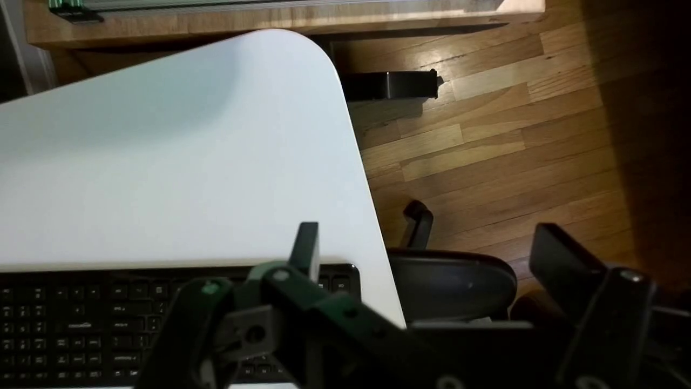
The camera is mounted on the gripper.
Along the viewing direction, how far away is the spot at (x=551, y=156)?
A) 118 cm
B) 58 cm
A
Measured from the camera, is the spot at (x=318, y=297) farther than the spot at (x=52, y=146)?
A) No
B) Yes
A
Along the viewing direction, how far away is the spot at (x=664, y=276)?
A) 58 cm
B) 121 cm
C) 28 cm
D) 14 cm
B
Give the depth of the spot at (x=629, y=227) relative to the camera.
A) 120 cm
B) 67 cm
A
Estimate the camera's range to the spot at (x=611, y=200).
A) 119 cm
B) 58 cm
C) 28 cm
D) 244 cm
A
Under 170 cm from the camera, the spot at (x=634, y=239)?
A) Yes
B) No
A
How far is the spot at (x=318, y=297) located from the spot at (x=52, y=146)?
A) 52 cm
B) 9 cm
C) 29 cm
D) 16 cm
A
